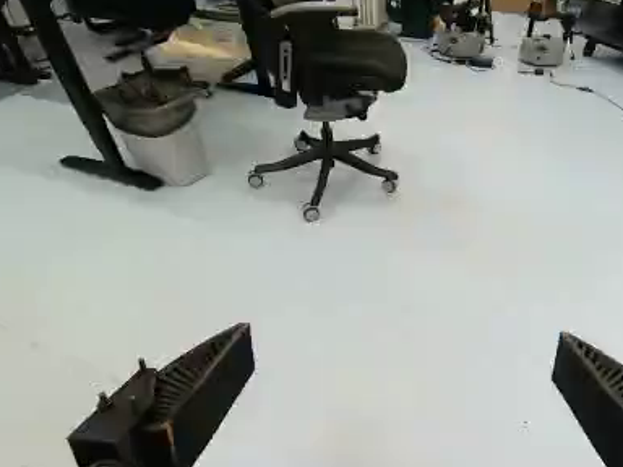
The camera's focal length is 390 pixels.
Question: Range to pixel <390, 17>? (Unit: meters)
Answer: 4.278

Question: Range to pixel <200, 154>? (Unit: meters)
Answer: 2.045

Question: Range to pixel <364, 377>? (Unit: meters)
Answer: 1.092

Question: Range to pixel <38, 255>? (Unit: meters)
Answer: 1.773

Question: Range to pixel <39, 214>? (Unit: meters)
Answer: 2.012

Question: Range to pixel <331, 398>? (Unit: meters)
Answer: 1.062

